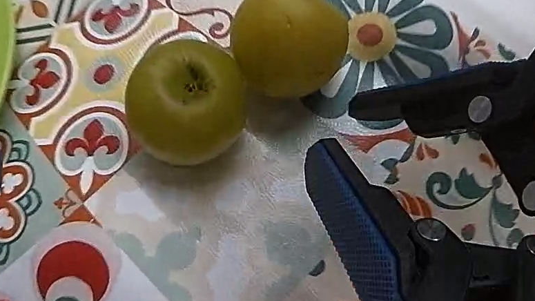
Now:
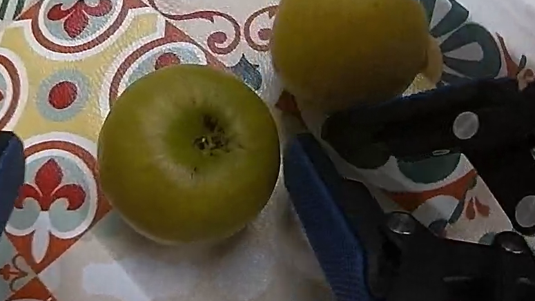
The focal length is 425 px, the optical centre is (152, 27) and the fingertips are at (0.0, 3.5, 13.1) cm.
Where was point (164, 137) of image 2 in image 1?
[164, 83]
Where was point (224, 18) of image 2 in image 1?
[222, 13]
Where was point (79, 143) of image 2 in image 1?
[116, 106]
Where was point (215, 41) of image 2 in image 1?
[214, 29]
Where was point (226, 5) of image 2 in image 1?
[224, 3]
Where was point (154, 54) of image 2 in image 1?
[170, 41]
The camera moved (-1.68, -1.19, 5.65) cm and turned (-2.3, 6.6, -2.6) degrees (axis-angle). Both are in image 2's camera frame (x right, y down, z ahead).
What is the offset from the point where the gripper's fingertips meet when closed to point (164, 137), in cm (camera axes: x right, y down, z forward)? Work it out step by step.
Match in image 1: (164, 83)
Lens distortion: small
With the camera's turn undone = (164, 83) rotated by (2.3, -6.6, 2.6) degrees = (113, 65)
Shift in y = 65 − 137 = -72 px
Pixels from centre = 65 − 27 = 38 px
Depth = (focal length × move down − pixels from centre × move ahead) ÷ shift = (425 × (-1.19) − 38 × 5.65) ÷ (-72) = (-505.75 − 214.7) ÷ (-72) = -720.45 ÷ (-72) = 10.0 cm
Right of the camera = (x − centre x) × depth ÷ focal length = (164 − 152) × 10.0 ÷ 425 = 0.3 cm
Down from the camera = (y − centre y) × depth ÷ focal length = (137 − 27) × 10.0 ÷ 425 = 2.6 cm
From the fingertips = (right, down, depth) − fingertips = (0.3, 2.6, 10.0) − (0.0, 3.5, 13.1) = (0.3, -0.9, -3.1) cm
Between the fingers? maybe
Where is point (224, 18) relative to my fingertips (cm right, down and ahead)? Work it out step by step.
Match in image 1: (222, 13)
Lens distortion: small
With the camera's turn undone = (222, 13) rotated by (2.3, -6.6, 2.6) degrees = (173, -2)
Shift in x = 173 − 224 = -51 px
Pixels from centre = 173 − 152 = 21 px
Depth = (focal length × move right − pixels from centre × move ahead) ÷ shift = (425 × (-1.68) − 21 × 5.65) ÷ (-51) = (-714 − 118.65) ÷ (-51) = -832.65 ÷ (-51) = 16.3 cm
Right of the camera = (x − centre x) × depth ÷ focal length = (224 − 152) × 16.3 ÷ 425 = 2.8 cm
Down from the camera = (y − centre y) × depth ÷ focal length = (18 − 27) × 16.3 ÷ 425 = -0.3 cm
From the fingertips = (right, down, depth) − fingertips = (2.8, -0.3, 16.3) − (0.0, 3.5, 13.1) = (2.8, -3.8, 3.2) cm
Between the fingers? no
